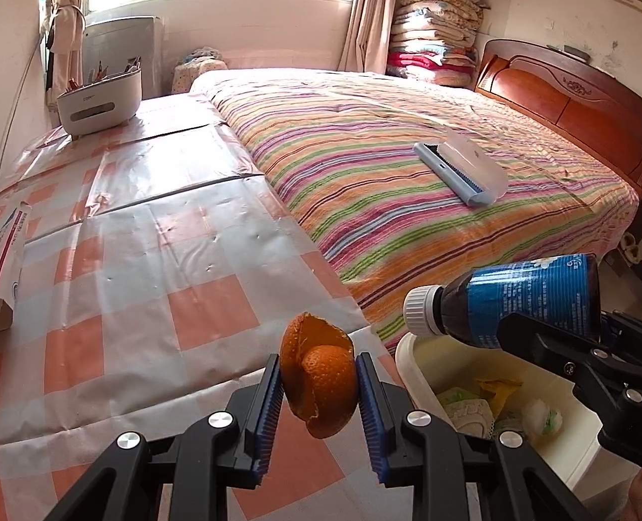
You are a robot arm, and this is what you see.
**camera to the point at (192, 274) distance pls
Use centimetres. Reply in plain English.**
The estimated depth of the point at (192, 274) from the camera is 23.0 centimetres.

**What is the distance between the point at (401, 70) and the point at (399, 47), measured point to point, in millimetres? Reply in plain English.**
A straight line from the point at (401, 70) to the point at (399, 47) would be 248 millimetres long.

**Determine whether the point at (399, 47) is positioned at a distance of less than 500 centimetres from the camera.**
Yes.

